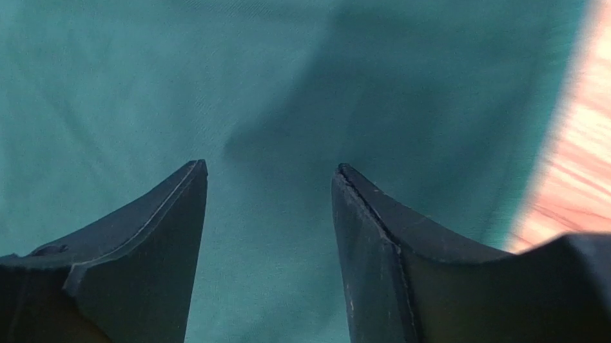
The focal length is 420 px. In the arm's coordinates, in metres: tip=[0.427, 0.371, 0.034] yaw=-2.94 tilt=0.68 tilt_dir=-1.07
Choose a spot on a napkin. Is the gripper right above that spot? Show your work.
Napkin: pixel (151, 39)
Going straight down, the gripper lands at: (272, 164)
Offset right in the picture ≈ -0.046 m
Offset up in the picture ≈ 0.046 m
Picture right, in the arm's axes = (cos(yaw), sin(yaw)) = (cos(-2.94), sin(-2.94)) = (-0.980, -0.200)
Picture up, in the arm's axes = (-sin(yaw), cos(yaw)) = (0.200, -0.980)
Move = offset right · picture right + offset up · picture up = -0.046 · (-0.980, -0.200) + 0.046 · (0.200, -0.980) = (0.054, -0.036) m
New position = tip + move = (0.427, 0.371) + (0.054, -0.036) = (0.481, 0.335) m
Distance to move = √(0.054² + (-0.036)²) = 0.065 m
Lined up (within 0.02 m)? 0.065 ≥ 0.02, so no
